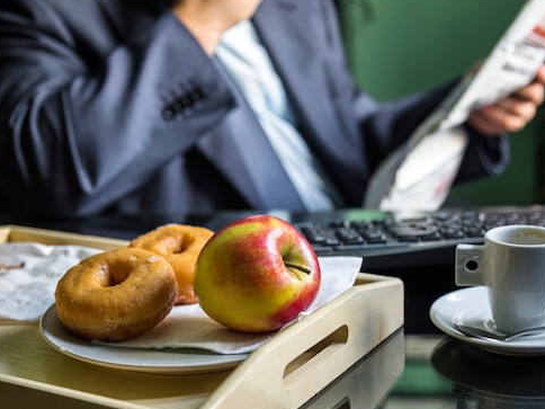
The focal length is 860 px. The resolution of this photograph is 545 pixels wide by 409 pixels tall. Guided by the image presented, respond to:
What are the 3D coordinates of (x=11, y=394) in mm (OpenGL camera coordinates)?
(-182, -133, -597)

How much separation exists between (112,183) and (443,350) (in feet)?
2.39

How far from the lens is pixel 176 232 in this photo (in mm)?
791

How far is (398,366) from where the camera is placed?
2.21 feet

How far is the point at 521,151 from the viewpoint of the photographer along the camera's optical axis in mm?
2755

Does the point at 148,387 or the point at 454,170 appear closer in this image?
the point at 148,387

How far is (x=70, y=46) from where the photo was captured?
1429 mm

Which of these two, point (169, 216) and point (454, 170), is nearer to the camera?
point (169, 216)

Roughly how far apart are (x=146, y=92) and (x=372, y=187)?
0.40 meters

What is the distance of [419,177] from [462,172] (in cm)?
31

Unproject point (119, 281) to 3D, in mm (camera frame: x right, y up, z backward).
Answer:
(-125, -63, -703)

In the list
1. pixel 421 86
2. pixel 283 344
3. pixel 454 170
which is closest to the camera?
pixel 283 344

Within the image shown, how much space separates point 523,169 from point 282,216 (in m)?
1.85

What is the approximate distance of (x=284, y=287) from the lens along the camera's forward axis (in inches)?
25.5

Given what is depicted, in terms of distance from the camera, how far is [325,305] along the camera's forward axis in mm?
651

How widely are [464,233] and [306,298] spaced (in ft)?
0.93

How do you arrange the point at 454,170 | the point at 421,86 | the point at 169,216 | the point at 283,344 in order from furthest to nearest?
the point at 421,86
the point at 454,170
the point at 169,216
the point at 283,344

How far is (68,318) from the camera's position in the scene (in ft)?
2.19

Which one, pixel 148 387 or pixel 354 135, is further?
pixel 354 135

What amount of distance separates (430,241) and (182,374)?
1.15ft

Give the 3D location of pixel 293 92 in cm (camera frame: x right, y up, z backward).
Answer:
(4, 21, -159)

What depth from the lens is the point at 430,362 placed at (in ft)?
2.23

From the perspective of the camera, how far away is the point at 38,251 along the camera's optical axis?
0.88 m
